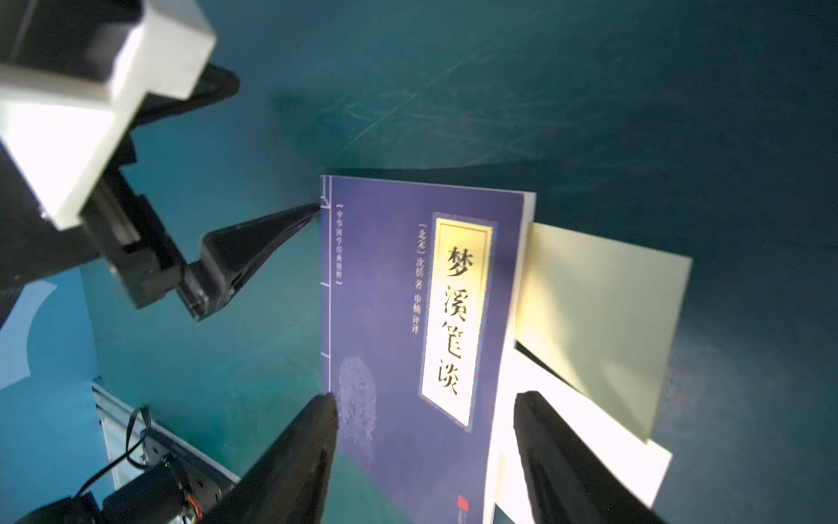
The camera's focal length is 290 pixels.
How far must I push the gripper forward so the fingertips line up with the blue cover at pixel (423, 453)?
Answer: 4.3 centimetres
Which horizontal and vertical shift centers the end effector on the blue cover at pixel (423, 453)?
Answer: 0.3 centimetres right, 8.8 centimetres down
